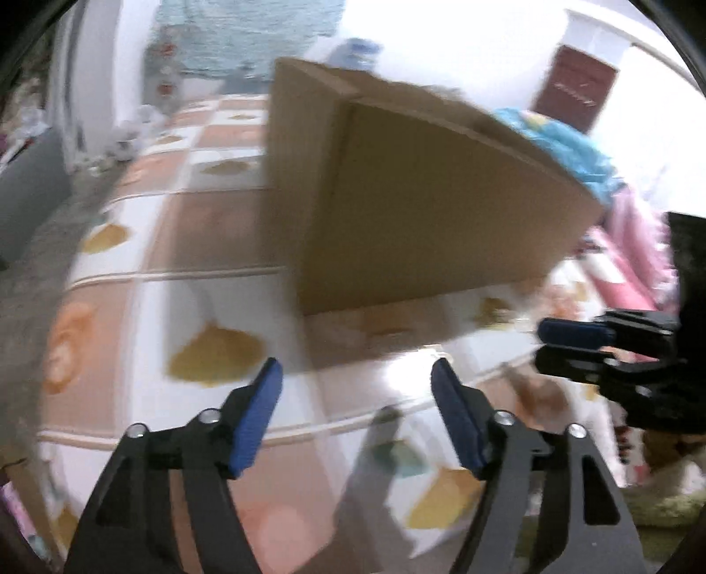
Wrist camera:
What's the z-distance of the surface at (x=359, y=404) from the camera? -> 12.7 cm
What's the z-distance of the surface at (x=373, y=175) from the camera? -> 8.7 cm
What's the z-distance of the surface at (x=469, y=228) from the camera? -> 13.0 cm
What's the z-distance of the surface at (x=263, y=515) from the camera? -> 8.1 cm
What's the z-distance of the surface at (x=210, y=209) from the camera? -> 18.3 cm
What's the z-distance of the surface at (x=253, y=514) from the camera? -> 8.1 cm
